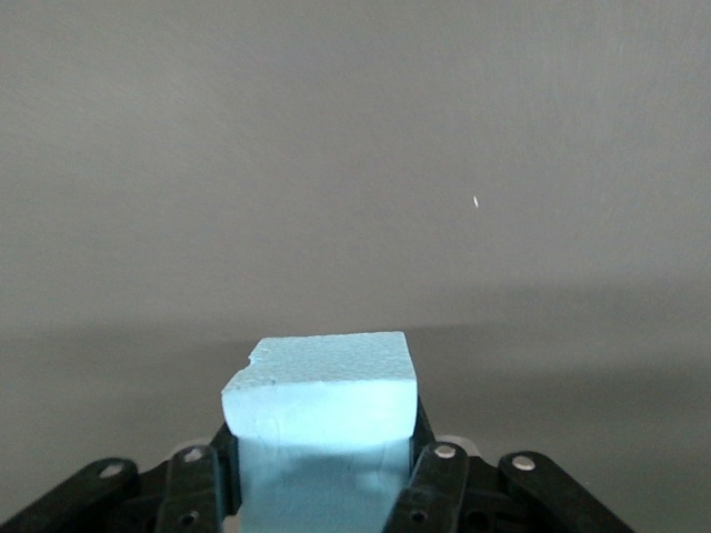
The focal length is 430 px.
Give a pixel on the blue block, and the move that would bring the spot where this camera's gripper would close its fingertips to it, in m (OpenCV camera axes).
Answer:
(322, 418), offset (0.000, -0.020, -0.041)

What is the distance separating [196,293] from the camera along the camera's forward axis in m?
0.264

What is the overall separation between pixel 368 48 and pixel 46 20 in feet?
0.591

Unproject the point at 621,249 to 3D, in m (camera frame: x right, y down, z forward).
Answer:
(0.157, -0.013, 0.255)

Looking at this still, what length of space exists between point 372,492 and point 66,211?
244 mm

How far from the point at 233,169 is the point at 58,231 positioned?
115mm

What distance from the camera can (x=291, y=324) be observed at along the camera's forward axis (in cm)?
26.6

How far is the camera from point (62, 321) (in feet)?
0.879

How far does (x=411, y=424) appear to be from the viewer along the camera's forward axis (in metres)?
0.124

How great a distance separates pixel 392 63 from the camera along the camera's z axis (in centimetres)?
24.0

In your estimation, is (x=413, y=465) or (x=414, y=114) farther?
(x=414, y=114)

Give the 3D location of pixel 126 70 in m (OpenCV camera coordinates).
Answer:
(-0.132, -0.114, 0.242)

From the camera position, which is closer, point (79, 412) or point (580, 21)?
point (580, 21)

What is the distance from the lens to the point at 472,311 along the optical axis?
0.862 feet

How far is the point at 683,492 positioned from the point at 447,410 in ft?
0.547

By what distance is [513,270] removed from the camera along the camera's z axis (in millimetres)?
258

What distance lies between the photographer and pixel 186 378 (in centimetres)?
27.3

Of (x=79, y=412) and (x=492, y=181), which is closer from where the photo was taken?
(x=492, y=181)
